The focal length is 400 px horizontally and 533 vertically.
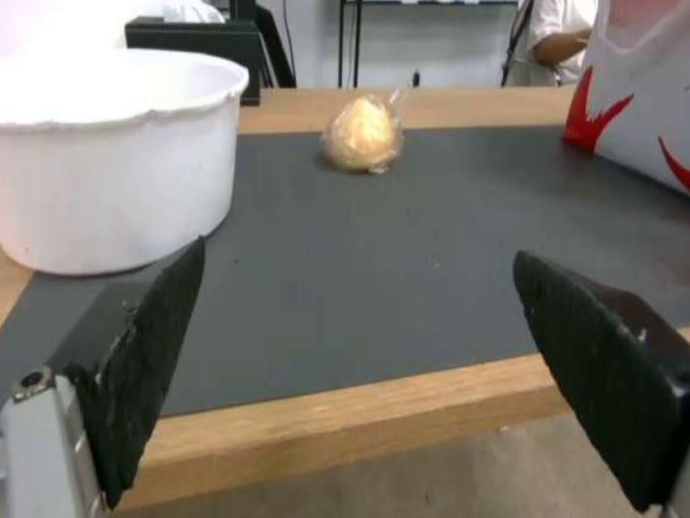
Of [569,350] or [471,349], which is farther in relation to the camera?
[471,349]

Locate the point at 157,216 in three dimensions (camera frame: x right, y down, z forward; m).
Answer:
(-0.144, -0.024, 0.301)

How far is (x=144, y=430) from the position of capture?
9.2 cm

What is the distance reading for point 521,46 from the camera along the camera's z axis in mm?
2114

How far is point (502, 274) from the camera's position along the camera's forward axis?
0.337 metres

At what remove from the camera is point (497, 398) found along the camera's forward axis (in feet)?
0.796

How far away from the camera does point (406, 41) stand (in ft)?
9.965

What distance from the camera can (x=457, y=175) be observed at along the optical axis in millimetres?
494

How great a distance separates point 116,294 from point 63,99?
0.393 m

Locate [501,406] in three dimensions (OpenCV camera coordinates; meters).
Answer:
(0.095, 0.067, 0.246)

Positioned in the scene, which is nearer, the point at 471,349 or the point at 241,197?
the point at 471,349

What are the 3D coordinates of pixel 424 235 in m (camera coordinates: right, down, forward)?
(0.073, -0.016, 0.376)

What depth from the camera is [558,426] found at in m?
1.278

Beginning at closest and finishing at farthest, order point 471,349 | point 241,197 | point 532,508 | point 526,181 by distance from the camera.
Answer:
point 471,349
point 241,197
point 526,181
point 532,508

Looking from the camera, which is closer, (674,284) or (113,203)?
(113,203)

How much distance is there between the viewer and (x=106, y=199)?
0.275 m

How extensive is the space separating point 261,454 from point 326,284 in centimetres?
12.2

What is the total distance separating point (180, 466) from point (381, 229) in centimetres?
23.6

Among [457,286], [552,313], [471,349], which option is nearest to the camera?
[552,313]

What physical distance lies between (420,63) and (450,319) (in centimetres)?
311.3

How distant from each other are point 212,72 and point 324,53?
105.92 inches

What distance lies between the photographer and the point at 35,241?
28.5 centimetres

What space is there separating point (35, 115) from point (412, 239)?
366 millimetres
